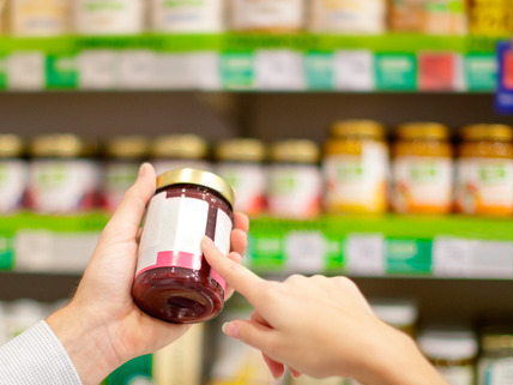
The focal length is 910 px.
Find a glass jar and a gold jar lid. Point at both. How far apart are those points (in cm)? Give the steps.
Glass jar: at (181, 247), depth: about 69.9 cm
Gold jar lid: at (197, 180), depth: about 73.6 cm
Gap in the image plane: about 5.4 cm
Depth gap = 73.6 - 69.9 = 3.7 cm
Distance = sqrt(gap in the image plane^2 + depth gap^2) = sqrt(5.4^2 + 3.7^2) = 6.5 cm
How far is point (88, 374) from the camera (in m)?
0.776
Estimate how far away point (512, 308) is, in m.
1.276
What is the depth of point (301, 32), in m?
0.999
